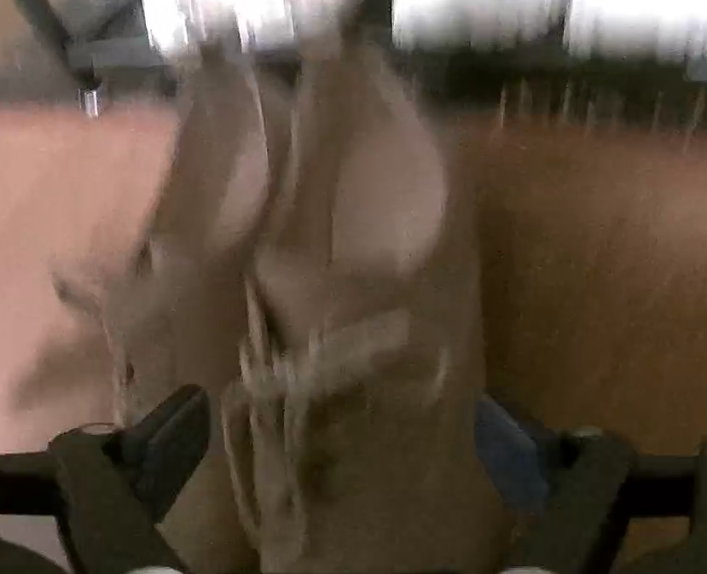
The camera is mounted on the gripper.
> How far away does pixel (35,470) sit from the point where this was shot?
Approximately 3.2 in
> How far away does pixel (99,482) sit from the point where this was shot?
Approximately 3.1 in
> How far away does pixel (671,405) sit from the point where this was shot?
Approximately 9.6 in
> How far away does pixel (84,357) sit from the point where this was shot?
Approximately 14.8 in
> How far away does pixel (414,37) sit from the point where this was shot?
Approximately 12.7 in
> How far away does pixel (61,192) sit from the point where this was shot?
Approximately 20.0 in
